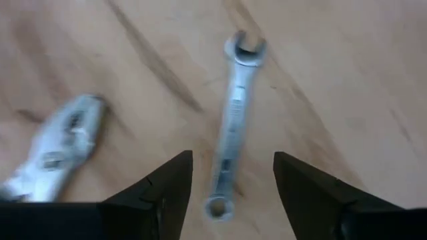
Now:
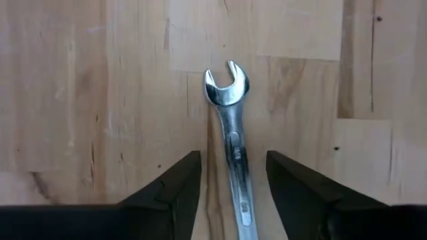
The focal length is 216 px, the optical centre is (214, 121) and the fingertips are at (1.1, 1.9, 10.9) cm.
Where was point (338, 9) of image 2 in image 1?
out of view
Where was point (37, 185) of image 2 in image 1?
[28, 118]
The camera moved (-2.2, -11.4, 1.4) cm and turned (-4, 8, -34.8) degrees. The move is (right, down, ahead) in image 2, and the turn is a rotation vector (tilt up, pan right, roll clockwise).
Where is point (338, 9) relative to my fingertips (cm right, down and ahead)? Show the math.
Match in image 1: out of view, so can't triangulate
Estimated depth: about 11.2 cm
Right of the camera = (x - centre x) * depth / focal length = (338 - 214) * 11.2 / 216 = 6.4 cm
Down from the camera = (y - centre y) * depth / focal length = (9 - 121) * 11.2 / 216 = -5.8 cm
From the fingertips = (right, down, depth) - fingertips = (6.4, -5.8, 11.2) - (1.1, 1.9, 10.9) = (5.3, -7.7, 0.3) cm
If I closed now, would that point be between the fingertips? no
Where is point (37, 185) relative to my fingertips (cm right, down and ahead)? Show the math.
Match in image 1: (28, 118)
Lens distortion: small
With the camera's turn undone = (28, 118) rotated by (4, -8, 34.8) degrees = (12, -31)
Shift in y = -31 - 185 = -216 px
Pixels from centre = -31 - 121 = -152 px
Depth = (focal length * move down - pixels from centre * move ahead) / shift = (216 * (-11.4) - (-152) * 1.4) / (-216) = (-2462.4 - (-212.8)) / (-216) = -2249.6 / (-216) = 10.4 cm
Right of the camera = (x - centre x) * depth / focal length = (37 - 214) * 10.4 / 216 = -8.5 cm
Down from the camera = (y - centre y) * depth / focal length = (185 - 121) * 10.4 / 216 = 3.1 cm
From the fingertips = (right, down, depth) - fingertips = (-8.5, 3.1, 10.4) - (1.1, 1.9, 10.9) = (-9.6, 1.2, -0.5) cm
If I closed now, would that point be between the fingertips? no
